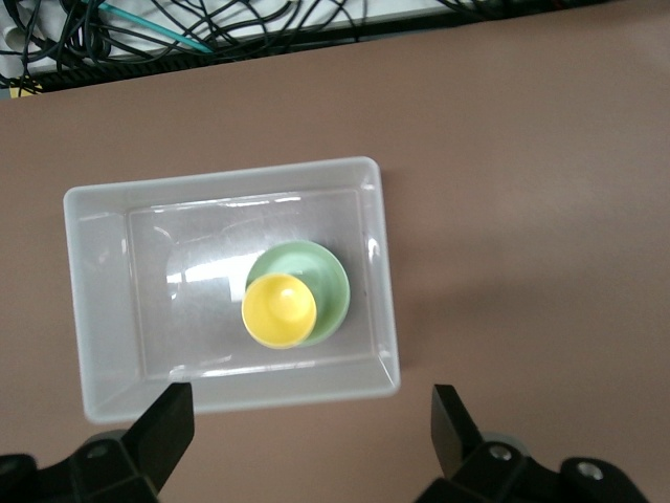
depth at the bowl near [326, 275]: 47.4 cm
the bowl near [326, 275] / the cup near [280, 310] distance: 7.3 cm
camera depth of the box near [76, 304]: 42.5 cm
depth to point [534, 353]: 51.2 cm
estimated depth of point [616, 103]: 51.2 cm
depth to the cup near [280, 310]: 43.1 cm
point [412, 42]–the box near [76, 304] distance: 49.9 cm
distance camera to point [516, 77]: 51.2 cm
